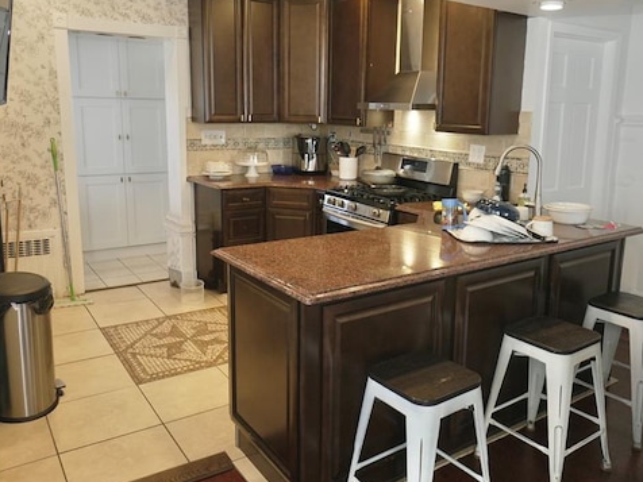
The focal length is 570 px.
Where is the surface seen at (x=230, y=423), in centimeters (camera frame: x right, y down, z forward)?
(-45, 90, 288)

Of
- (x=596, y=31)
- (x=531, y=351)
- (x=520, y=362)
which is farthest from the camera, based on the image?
(x=596, y=31)

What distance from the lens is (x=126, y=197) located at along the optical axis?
5807 millimetres

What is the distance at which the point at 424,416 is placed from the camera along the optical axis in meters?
1.88

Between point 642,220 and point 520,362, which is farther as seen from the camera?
point 642,220

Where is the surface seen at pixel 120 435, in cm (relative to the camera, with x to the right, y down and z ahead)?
(-94, 91, 277)

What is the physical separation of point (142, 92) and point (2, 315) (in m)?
3.41

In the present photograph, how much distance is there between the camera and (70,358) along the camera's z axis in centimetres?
360

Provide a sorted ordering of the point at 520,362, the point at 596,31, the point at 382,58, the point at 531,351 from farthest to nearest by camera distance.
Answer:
the point at 382,58
the point at 596,31
the point at 520,362
the point at 531,351

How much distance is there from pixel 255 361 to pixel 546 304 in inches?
55.3

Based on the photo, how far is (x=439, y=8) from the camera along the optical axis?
366 centimetres

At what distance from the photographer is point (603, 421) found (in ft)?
7.85

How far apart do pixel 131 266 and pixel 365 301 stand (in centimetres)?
407

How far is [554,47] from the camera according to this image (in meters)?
3.49

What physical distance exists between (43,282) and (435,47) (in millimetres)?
2856

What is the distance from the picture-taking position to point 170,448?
2666 millimetres

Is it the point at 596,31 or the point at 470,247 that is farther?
the point at 596,31

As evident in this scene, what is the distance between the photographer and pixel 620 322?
2.63 metres

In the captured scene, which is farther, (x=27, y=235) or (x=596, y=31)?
(x=27, y=235)

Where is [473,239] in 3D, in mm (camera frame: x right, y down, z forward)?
(694, -7, 2597)

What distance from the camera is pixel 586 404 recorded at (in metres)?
3.03

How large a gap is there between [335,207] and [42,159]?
2207 millimetres

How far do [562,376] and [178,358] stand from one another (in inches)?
89.7
